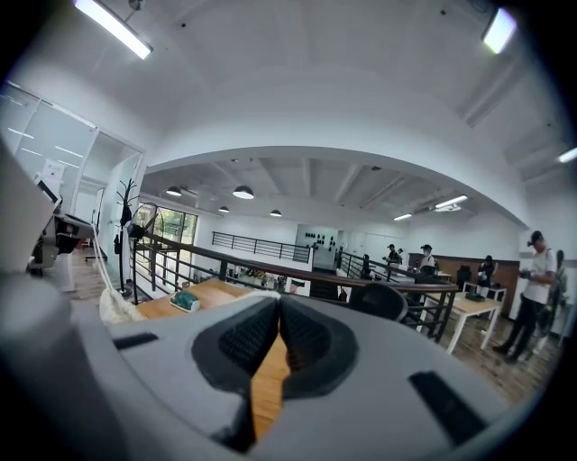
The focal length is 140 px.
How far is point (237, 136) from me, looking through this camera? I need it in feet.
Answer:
4.4
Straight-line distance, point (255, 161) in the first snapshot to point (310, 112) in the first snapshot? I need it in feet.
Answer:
10.8
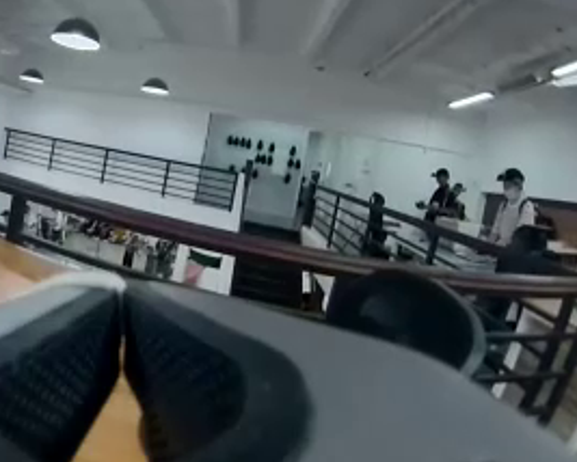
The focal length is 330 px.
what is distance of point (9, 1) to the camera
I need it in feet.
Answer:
10.4
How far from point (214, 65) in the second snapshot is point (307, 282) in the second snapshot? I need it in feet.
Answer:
14.7
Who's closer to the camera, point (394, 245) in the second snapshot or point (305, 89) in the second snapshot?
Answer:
point (394, 245) in the second snapshot
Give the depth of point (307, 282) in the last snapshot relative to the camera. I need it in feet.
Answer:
20.8
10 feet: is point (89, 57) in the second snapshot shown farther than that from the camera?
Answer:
Yep.
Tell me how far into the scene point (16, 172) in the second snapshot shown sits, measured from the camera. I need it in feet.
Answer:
19.0
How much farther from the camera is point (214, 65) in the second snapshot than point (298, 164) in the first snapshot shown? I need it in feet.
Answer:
6.0
